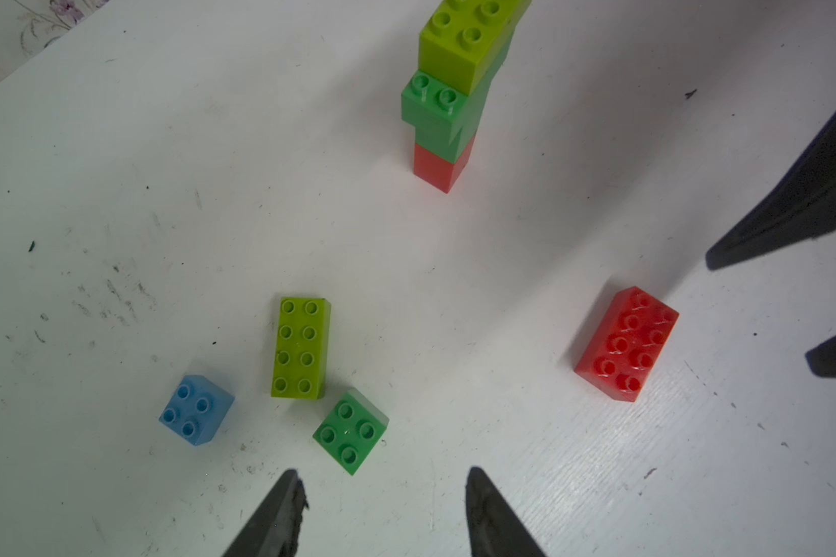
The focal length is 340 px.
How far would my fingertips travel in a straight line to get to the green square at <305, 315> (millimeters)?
153
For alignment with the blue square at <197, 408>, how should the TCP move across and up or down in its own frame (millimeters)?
left by 123 and down by 75
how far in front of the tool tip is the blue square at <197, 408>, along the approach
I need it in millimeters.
104
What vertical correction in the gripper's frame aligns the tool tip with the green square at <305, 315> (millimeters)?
down by 30
